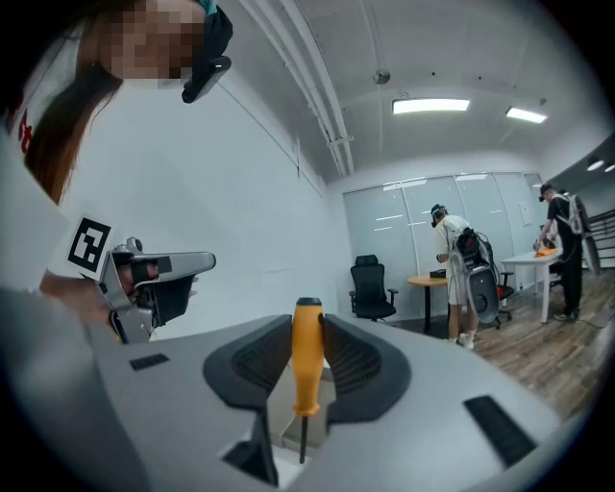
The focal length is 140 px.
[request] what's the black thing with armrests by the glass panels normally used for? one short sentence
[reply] It's an office chair, used for sitting at a desk.
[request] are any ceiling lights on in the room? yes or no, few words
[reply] Yes, they're lit.
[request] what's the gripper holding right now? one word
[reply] Screwdriver
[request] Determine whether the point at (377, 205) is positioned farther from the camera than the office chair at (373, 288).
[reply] Yes.
